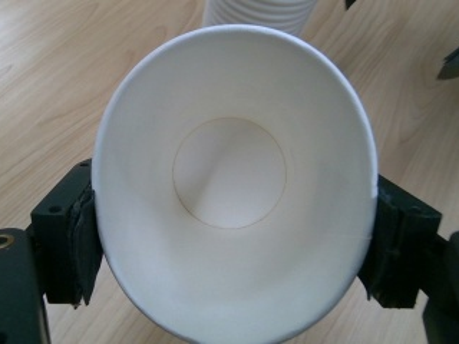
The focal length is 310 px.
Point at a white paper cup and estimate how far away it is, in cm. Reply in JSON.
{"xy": [234, 166], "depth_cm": 11.1}
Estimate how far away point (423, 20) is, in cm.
32.3
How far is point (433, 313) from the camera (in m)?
0.067
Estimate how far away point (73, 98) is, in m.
0.235
